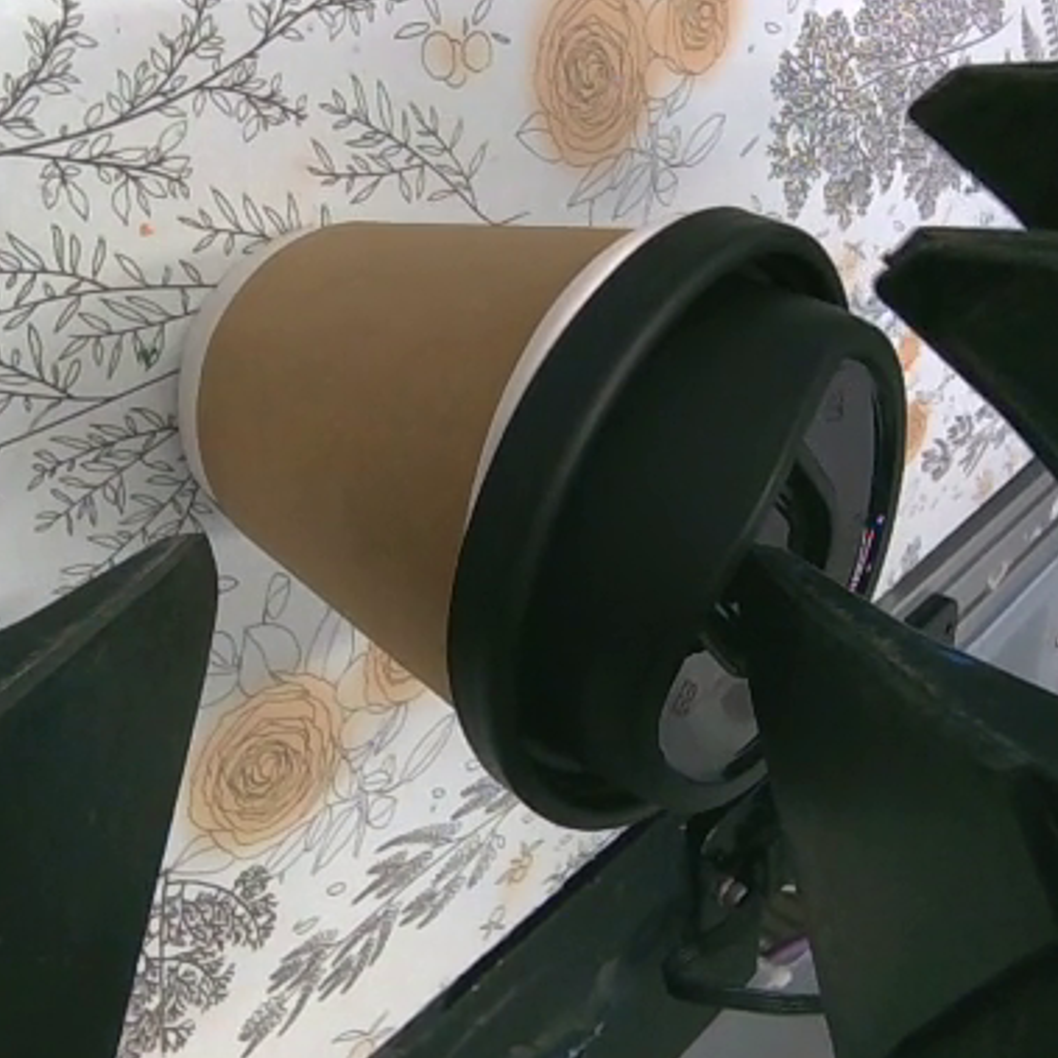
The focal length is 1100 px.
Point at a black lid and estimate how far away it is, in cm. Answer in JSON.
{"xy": [710, 411], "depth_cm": 12.6}
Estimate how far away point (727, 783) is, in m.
0.148
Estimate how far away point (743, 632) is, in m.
0.143
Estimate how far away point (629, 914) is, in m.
0.373
